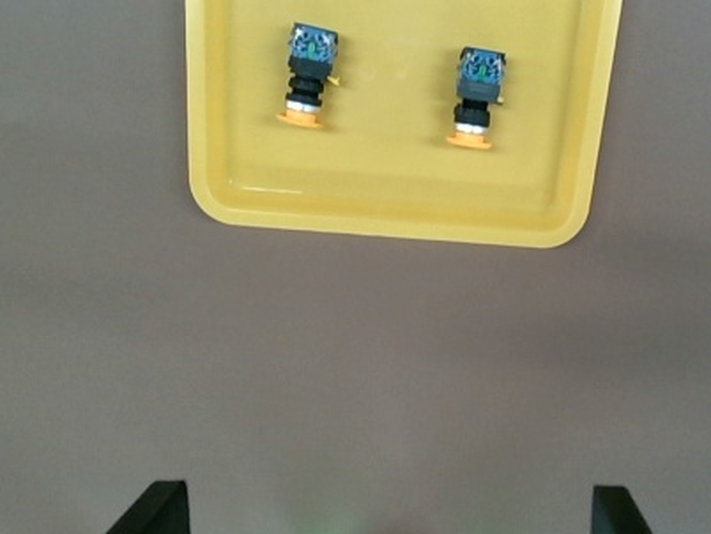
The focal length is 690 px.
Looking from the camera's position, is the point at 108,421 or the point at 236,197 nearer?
the point at 236,197

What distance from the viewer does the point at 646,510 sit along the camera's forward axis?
26.89 inches

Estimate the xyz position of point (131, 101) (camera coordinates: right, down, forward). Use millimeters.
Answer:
(-183, -137, 591)

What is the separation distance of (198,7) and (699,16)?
0.398 metres

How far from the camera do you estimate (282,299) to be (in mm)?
638

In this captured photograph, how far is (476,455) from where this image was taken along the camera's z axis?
67.6 cm

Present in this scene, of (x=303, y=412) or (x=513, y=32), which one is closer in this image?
(x=513, y=32)

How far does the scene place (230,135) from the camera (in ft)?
1.940

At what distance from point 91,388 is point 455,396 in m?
0.346

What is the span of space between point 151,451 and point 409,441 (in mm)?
254

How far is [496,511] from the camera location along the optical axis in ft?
2.285

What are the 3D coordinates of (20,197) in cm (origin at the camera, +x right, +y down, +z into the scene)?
(-28.6, -6.1, 62.6)

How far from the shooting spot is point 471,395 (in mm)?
654

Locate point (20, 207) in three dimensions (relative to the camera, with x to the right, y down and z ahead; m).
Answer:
(-0.287, -0.052, 0.630)

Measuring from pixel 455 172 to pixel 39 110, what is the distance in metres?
0.350

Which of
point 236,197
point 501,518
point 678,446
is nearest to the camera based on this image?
point 236,197

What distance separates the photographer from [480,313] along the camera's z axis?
2.054ft

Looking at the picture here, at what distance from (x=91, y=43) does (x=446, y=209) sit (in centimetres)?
32.0

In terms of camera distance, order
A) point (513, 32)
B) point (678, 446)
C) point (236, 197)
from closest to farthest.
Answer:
point (513, 32)
point (236, 197)
point (678, 446)

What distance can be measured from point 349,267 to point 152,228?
17.5 centimetres

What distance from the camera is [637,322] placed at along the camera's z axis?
615 mm

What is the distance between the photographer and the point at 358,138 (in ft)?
1.914
